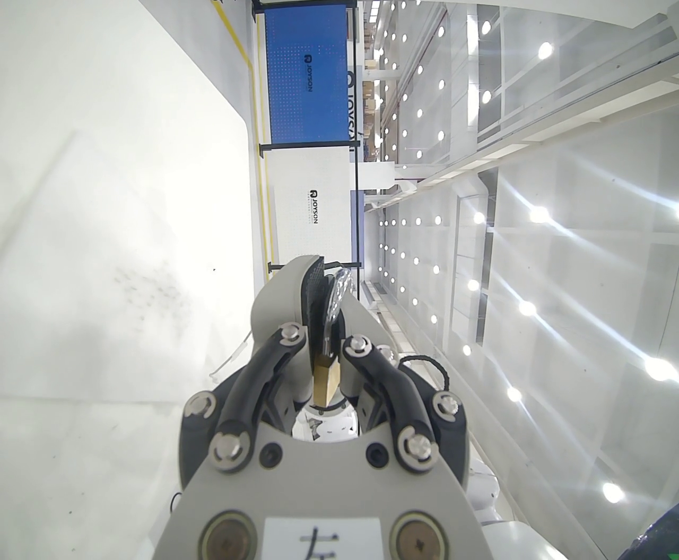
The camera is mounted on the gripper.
How far does the spot at x=234, y=78 lie from the point of view of this shot in m?

2.09 metres.

What is the true 3D distance from the spot at x=560, y=463 to the spot at x=571, y=402 in m?

1.26 metres.

The spot at x=525, y=287 closer than 7 metres to the lens? Write 1 for yes and 0 for no.

1

Which object lies further away from the lens, the spot at x=585, y=269 or the spot at x=116, y=23?

The spot at x=585, y=269.

Find the depth of the spot at x=490, y=189. Answer in m.

5.90 metres.

Estimate the real-world distance between the spot at x=585, y=269 and the spot at x=234, y=78. Answer in m.

5.84 metres.

Give me the depth of the spot at x=560, y=463. Answer in m.

4.41 metres.

